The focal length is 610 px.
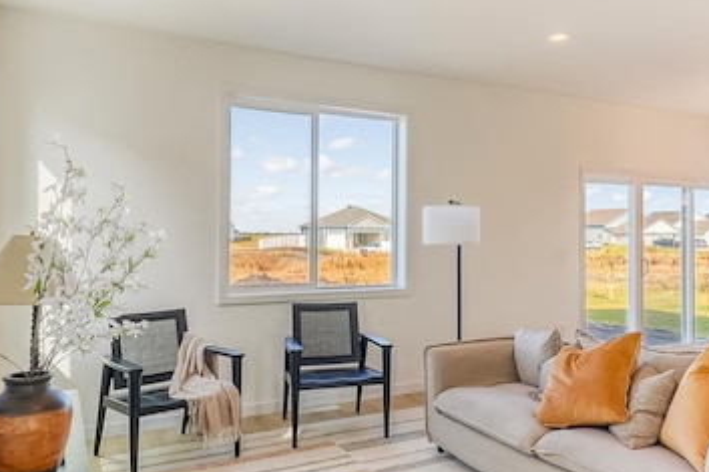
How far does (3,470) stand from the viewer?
5.51ft

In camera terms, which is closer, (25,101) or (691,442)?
(691,442)

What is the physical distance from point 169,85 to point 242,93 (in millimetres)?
512

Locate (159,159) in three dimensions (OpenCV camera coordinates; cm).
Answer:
(-133, -53, 434)

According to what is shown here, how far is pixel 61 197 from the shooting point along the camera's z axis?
1.90 metres

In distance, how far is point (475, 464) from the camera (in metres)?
3.30

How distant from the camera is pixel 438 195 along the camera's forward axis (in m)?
5.35

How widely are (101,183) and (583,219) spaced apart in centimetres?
443

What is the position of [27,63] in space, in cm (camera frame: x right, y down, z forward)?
(-205, -110, 402)

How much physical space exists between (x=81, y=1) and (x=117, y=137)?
873 mm

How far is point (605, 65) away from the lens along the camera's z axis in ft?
15.9

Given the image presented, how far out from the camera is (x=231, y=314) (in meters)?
4.55

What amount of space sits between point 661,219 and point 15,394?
263 inches

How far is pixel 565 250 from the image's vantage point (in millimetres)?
5984

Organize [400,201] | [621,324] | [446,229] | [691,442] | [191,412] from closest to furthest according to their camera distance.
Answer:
[691,442] < [191,412] < [446,229] < [400,201] < [621,324]

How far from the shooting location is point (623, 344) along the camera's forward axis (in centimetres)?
285

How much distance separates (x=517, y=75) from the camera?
5.25m

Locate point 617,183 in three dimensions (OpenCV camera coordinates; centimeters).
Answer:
(283, -56, 638)

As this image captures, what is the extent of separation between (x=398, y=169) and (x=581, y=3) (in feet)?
6.97

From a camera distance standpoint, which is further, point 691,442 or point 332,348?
point 332,348

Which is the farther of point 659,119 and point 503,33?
point 659,119

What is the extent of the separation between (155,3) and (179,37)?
24.5 inches

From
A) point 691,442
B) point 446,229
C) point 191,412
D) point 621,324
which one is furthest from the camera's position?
point 621,324
